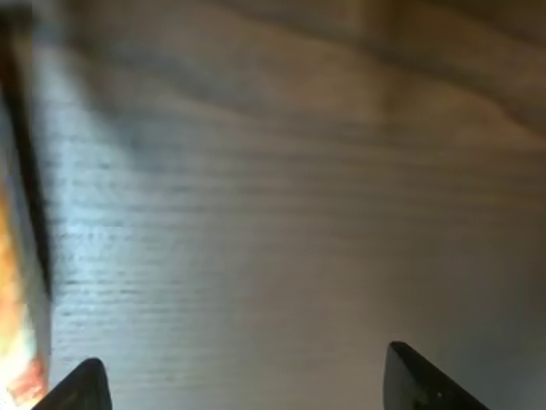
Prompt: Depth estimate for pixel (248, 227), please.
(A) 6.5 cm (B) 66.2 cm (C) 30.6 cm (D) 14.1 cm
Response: (D)

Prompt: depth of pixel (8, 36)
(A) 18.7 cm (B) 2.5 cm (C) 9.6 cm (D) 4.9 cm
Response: (C)

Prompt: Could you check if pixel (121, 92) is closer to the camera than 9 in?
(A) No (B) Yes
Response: (B)

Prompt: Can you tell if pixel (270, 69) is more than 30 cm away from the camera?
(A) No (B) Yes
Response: (A)

